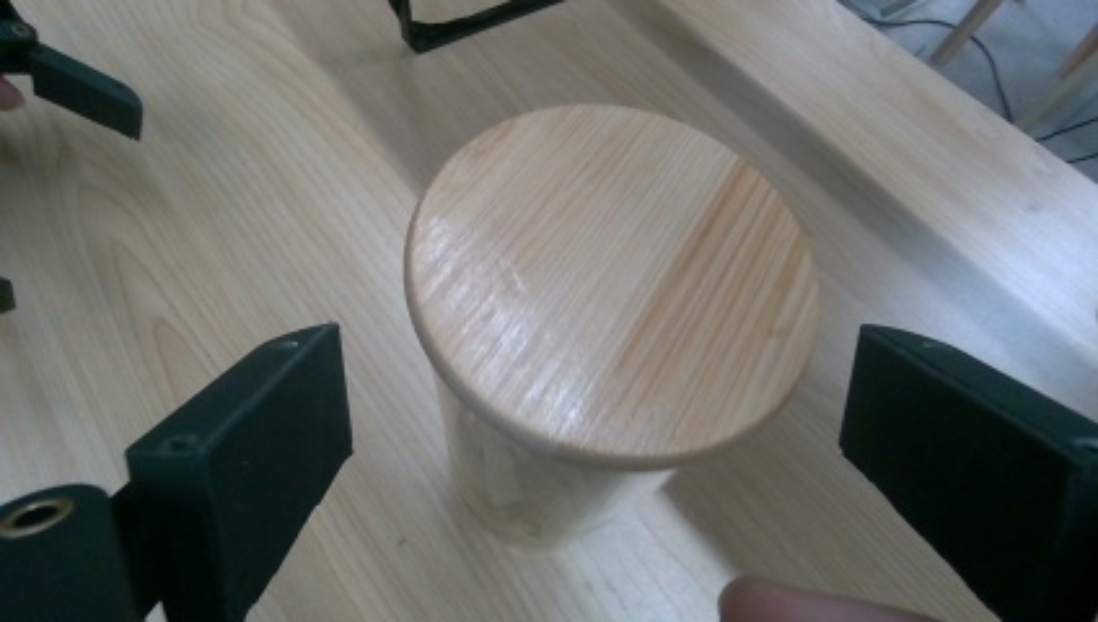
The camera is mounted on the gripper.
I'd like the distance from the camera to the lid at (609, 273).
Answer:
Maybe 10.0 cm.
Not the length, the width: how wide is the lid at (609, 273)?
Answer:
Around 7.3 cm across.
